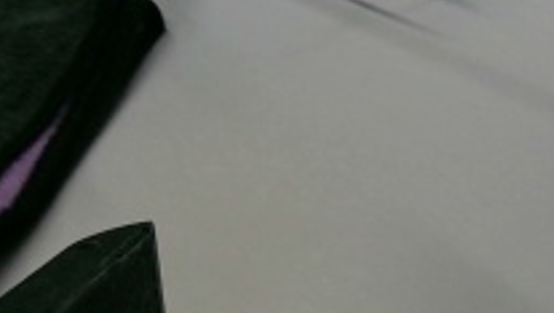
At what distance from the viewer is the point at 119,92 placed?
31.0 cm

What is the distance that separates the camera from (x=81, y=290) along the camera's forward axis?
7.7 cm

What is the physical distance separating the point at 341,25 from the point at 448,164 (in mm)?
108

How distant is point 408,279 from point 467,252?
0.020 m

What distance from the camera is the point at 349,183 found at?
0.212 meters

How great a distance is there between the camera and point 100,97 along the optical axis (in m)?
0.305

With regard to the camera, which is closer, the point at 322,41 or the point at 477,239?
the point at 477,239

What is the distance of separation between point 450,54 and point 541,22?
40 mm

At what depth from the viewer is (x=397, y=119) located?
22.5 centimetres

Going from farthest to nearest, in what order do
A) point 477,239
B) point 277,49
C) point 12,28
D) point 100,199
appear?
point 12,28 → point 277,49 → point 100,199 → point 477,239

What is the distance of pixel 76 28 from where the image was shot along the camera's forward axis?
0.331 m

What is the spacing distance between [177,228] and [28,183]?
82 mm

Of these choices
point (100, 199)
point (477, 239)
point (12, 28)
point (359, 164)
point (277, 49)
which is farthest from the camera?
point (12, 28)

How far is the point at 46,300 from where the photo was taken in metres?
0.075

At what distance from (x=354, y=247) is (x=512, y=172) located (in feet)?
0.195

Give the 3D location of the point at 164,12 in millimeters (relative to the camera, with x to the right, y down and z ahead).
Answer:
(-61, -81, 352)

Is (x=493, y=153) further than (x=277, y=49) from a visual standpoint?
No

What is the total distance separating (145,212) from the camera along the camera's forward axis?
0.795 feet

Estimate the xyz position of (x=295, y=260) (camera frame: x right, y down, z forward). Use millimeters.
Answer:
(7, 36, 197)

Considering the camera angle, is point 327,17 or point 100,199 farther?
point 327,17

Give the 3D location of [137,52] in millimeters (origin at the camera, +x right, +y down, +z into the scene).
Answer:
(-70, -54, 327)

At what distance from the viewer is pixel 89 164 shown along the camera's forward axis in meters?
0.278

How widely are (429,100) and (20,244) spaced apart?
177mm
